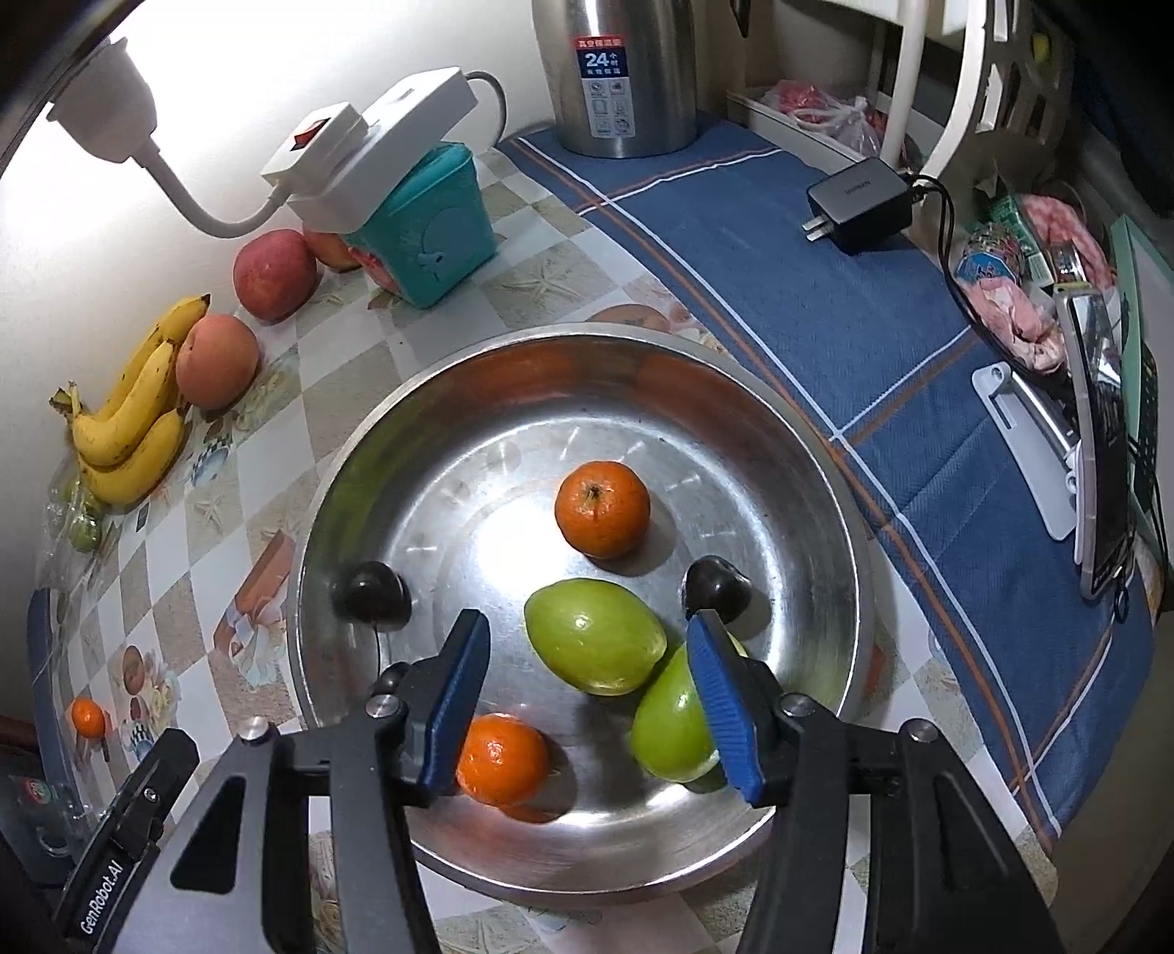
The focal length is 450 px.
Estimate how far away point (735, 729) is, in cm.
7.3
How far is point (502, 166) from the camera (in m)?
0.304
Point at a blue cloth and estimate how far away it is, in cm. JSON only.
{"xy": [771, 243], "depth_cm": 23.4}
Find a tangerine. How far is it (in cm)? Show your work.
Position in the image: (602, 507)
Opposite edges: (602, 460), (602, 561)
Size in the image = 561 − 460 = 101 px
Actual size ≈ 3.7 cm
Distance from the camera = focal length × actual size / size in the image = 450 × 3.7 / 101 = 16.5 cm
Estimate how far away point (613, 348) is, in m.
0.184
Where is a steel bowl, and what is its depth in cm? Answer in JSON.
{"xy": [830, 514], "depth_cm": 14.7}
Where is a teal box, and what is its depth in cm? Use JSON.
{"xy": [434, 228], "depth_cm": 20.7}
